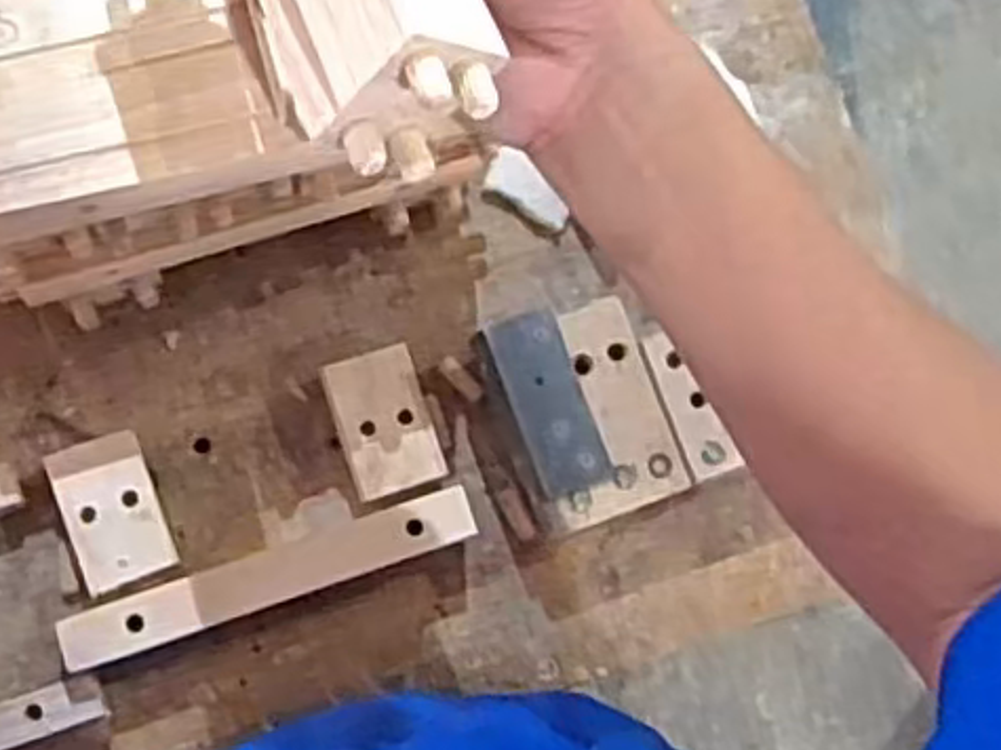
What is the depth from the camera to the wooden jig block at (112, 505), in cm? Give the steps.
Opposite edges: (86, 441), (135, 585)
True size parallel to the image plane ≈ 8.2 cm
Size in pixels = √((135 - 86)² + (585 - 441)²) = 152 px
Focal length ≈ 1270 px
Depth = focal length · true size / size in pixels = 1270 · 8.2 / 152 = 68.5 cm
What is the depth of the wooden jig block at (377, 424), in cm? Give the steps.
Opposite edges: (361, 354), (408, 494)
True size parallel to the image plane ≈ 8.2 cm
Size in pixels = √((408 - 361)² + (494 - 354)²) = 148 px
Depth = focal length · true size / size in pixels = 1270 · 8.2 / 148 = 70.4 cm
